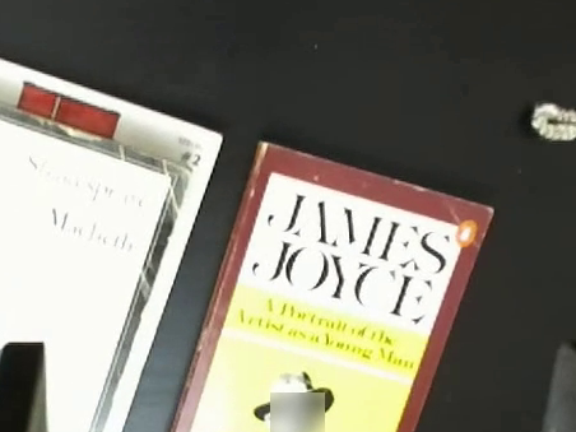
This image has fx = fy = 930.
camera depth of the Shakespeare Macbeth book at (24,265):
0.401 m
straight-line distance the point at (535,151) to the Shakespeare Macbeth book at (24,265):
0.235 m
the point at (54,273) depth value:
0.404 m
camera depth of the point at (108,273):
0.406 m
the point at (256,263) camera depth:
0.419 m
